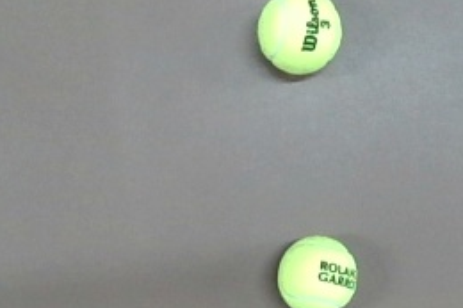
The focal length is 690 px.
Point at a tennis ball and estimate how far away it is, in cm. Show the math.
Position in the image: (300, 22)
Endpoints: (259, 30), (341, 30)
Span in pixels = 341 - 259 = 82 px
Real span: about 6.5 cm
Distance from the camera = focal length * real span / span in pixels = 690 * 6.5 / 82 = 54.7 cm
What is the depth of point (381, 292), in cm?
62.8
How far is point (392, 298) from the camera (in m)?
0.63
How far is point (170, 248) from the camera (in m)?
0.62
